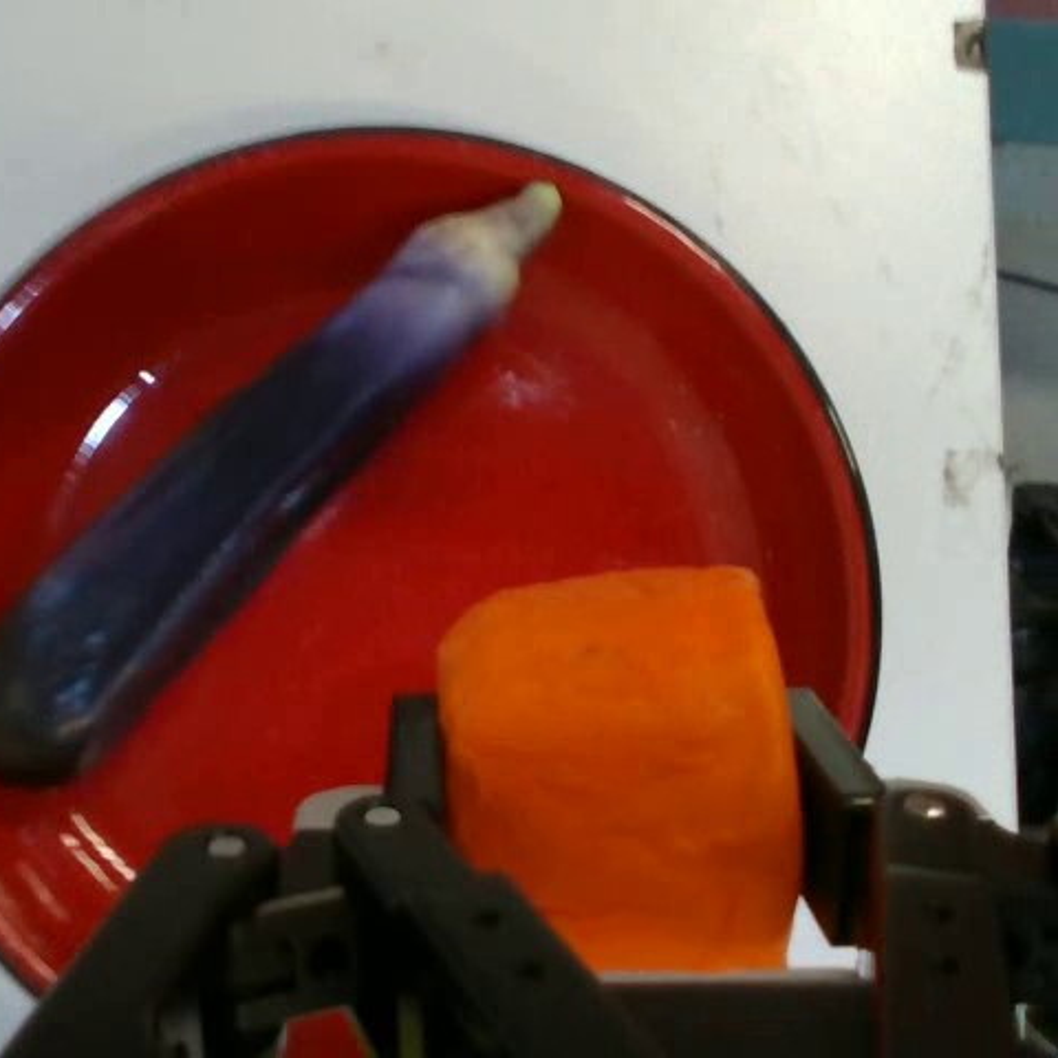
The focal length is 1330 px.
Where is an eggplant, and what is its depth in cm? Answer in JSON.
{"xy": [65, 673], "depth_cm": 31.9}
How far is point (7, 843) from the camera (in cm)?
32.9
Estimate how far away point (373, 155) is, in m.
0.338
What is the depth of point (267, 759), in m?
0.346
